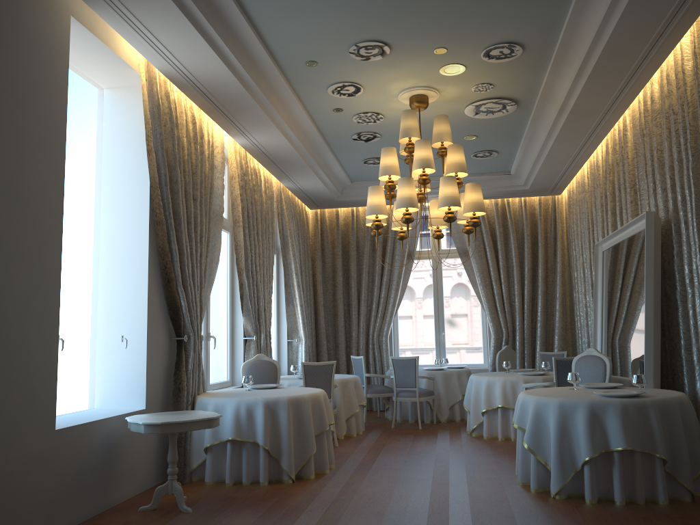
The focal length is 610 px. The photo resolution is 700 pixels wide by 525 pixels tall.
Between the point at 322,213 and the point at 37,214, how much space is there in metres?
8.32

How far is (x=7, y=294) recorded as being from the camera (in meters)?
4.09

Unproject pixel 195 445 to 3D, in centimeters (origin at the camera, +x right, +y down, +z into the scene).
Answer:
(-157, 186, 616)

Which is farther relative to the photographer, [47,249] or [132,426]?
[132,426]

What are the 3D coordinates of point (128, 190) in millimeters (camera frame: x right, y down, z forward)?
(-2260, -735, 6176)

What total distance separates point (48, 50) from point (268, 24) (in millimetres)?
1945

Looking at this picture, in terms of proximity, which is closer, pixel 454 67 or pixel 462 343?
pixel 454 67

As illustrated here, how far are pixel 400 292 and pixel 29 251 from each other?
850 cm

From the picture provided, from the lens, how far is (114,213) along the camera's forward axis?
6.17 metres

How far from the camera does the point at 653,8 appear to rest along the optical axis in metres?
5.05

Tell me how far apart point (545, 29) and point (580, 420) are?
3.67 meters

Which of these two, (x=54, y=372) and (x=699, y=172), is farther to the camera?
(x=699, y=172)

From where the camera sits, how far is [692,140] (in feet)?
18.9

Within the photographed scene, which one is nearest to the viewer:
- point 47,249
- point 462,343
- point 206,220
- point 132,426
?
point 47,249

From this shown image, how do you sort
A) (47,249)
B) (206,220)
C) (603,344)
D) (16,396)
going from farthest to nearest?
(603,344) > (206,220) > (47,249) > (16,396)

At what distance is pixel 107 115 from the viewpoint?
6321 mm

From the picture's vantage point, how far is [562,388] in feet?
20.3

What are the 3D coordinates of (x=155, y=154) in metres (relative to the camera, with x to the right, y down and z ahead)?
(-1.99, -1.11, 6.20)

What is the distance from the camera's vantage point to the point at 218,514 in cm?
492

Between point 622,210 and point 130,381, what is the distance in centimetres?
644

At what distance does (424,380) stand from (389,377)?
61 centimetres

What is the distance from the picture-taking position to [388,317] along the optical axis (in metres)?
11.8

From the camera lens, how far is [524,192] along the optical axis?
11416mm
